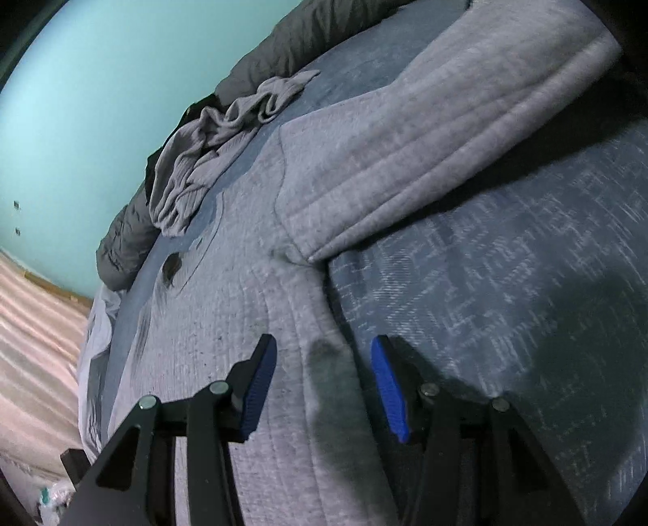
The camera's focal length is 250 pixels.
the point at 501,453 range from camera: 0.043 metres
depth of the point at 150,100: 0.694 metres
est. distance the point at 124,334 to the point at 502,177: 1.079 metres
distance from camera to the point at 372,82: 0.249 metres
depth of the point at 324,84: 0.375 metres
